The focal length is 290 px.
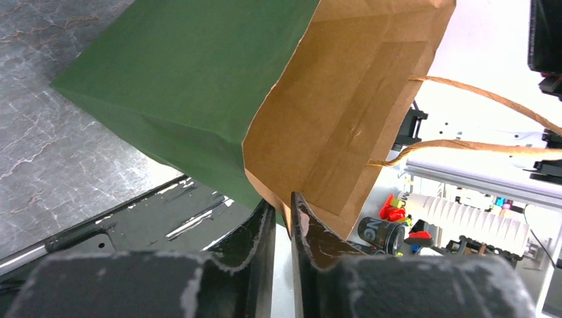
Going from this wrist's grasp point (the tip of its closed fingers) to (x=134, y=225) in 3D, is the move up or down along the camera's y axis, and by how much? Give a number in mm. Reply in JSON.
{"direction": "down", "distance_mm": 61}

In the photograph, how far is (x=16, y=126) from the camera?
0.25m

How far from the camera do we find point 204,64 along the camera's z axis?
0.13 m

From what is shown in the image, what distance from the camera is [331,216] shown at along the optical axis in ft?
0.58

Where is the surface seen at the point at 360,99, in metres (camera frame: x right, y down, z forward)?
(0.056, -0.045, 0.215)

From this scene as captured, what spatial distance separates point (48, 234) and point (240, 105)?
0.31 meters

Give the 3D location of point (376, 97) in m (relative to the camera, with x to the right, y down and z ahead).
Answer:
(0.067, -0.046, 0.209)

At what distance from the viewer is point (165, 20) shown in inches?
7.41

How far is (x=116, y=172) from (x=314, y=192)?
24.4cm

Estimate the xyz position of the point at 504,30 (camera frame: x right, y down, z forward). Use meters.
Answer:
(0.491, -0.291, 0.635)

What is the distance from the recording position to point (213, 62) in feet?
0.41

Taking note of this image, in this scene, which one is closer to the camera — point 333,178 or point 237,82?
point 237,82

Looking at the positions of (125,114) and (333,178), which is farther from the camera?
(333,178)

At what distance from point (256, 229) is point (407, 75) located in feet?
0.56

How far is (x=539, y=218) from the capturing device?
0.82m

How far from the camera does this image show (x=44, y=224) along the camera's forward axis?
282 mm

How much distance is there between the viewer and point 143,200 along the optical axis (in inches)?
13.68

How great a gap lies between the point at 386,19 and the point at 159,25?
181 mm

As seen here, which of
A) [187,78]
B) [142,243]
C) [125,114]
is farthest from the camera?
[142,243]

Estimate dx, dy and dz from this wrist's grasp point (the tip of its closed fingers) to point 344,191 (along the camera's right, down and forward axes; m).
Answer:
(0.039, 0.001, 0.033)

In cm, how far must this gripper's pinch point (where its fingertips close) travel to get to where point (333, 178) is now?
5.4

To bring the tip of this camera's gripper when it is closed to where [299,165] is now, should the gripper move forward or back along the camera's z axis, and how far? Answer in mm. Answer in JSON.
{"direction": "forward", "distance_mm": 60}

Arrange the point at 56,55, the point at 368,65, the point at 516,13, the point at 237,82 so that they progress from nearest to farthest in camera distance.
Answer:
the point at 237,82 → the point at 368,65 → the point at 56,55 → the point at 516,13

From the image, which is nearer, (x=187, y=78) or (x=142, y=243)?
(x=187, y=78)

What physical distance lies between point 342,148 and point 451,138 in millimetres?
428

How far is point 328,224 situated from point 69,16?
0.972 ft

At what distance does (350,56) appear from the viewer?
0.792 feet
